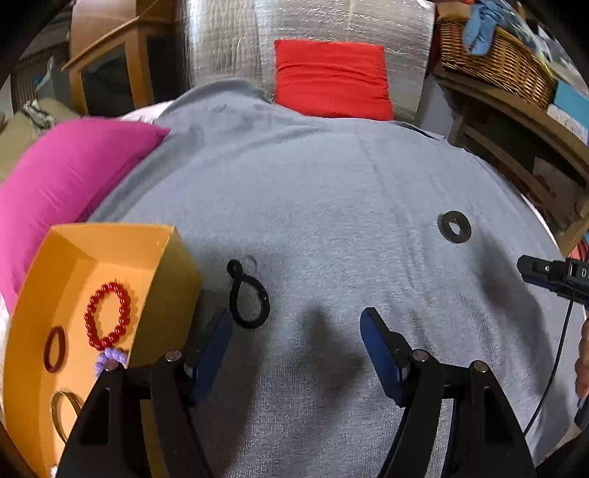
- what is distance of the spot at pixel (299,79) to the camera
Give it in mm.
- around 575 millimetres
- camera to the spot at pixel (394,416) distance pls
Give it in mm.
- around 110 millimetres
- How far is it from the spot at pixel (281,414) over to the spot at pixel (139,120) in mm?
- around 630 millimetres
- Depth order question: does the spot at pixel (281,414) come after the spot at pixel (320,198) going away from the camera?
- no
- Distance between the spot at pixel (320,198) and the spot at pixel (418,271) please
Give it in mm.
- around 134 millimetres
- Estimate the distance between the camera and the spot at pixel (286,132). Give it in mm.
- around 395 millimetres
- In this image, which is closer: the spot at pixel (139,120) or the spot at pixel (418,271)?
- the spot at pixel (418,271)
